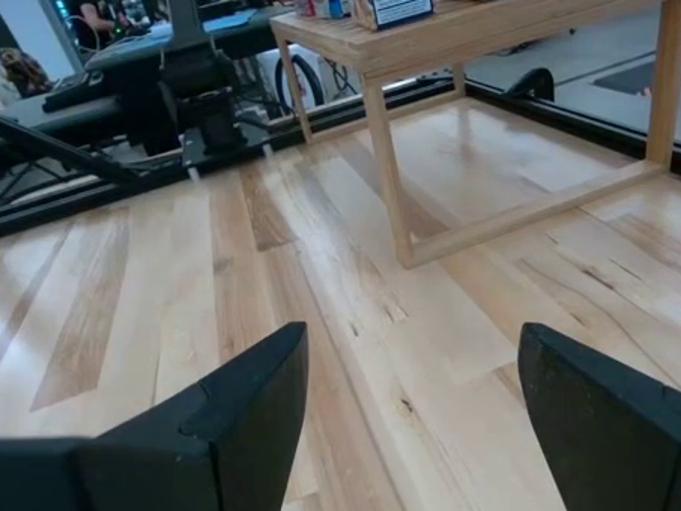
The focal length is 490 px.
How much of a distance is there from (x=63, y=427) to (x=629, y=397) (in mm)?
360

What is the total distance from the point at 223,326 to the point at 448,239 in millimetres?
189

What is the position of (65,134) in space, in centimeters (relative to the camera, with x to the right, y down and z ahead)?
(-60.1, -26.5, 109.0)

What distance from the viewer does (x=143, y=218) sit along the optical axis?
63.1 cm

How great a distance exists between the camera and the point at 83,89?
3.608 ft

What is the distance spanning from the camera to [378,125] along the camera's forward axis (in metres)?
0.333

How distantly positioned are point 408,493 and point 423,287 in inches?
6.11

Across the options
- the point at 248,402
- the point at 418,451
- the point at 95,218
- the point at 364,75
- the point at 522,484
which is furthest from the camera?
the point at 95,218

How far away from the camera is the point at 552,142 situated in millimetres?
531

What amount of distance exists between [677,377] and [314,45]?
1.136 feet

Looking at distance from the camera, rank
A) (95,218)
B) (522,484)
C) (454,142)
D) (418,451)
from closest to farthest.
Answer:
(522,484) → (418,451) → (454,142) → (95,218)

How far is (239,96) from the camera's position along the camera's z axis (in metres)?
0.747

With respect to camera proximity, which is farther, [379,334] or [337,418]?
[379,334]

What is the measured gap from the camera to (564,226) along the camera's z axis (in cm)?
37.2

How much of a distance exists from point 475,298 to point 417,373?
2.99 inches

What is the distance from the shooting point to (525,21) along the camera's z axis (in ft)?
1.072

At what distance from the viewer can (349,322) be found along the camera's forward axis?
1.086 feet

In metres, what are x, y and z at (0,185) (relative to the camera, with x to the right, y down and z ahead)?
(-0.583, -0.120, 0.860)

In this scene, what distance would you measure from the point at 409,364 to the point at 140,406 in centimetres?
18.3

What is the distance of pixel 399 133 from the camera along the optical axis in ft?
2.175

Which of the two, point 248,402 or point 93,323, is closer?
point 248,402

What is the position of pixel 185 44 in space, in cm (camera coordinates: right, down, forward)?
(-20.4, -27.9, 65.1)

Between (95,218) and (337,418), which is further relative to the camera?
(95,218)
